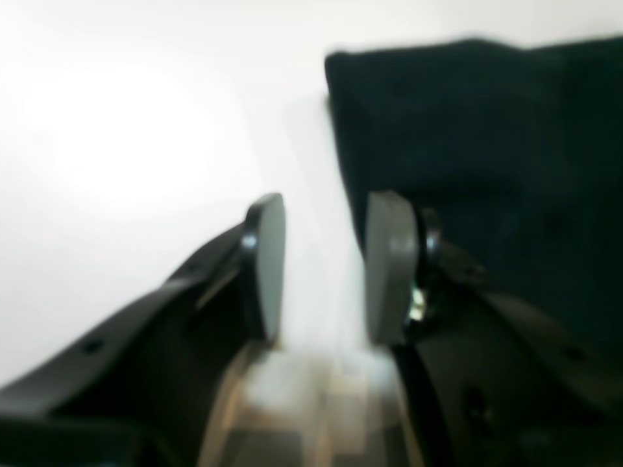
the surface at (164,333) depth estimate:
7 cm
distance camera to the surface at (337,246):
13 cm
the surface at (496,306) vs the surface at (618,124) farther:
the surface at (618,124)
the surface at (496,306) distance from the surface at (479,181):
8 cm
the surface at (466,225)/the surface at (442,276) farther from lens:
the surface at (466,225)
